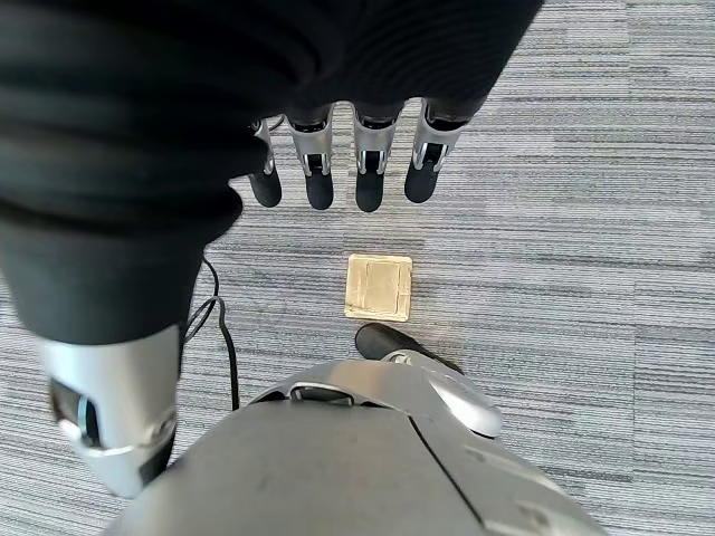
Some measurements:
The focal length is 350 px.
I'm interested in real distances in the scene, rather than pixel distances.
Between the point at (29, 441) and the point at (665, 242), the distance is 1.068 meters.
The point at (29, 441) sits 0.618 meters from the camera.
In this image, the depth of the point at (408, 303) is roughly 0.526 meters.
The distance between the lens and the point at (665, 242) is 0.496 meters.
A straight line from the point at (326, 390) to the point at (408, 303) would be 0.408 meters long.
Relative to the camera, the point at (477, 133) is deeper than the point at (37, 170) by 0.489 meters.
The point at (664, 265) sits 0.495 meters from the camera.
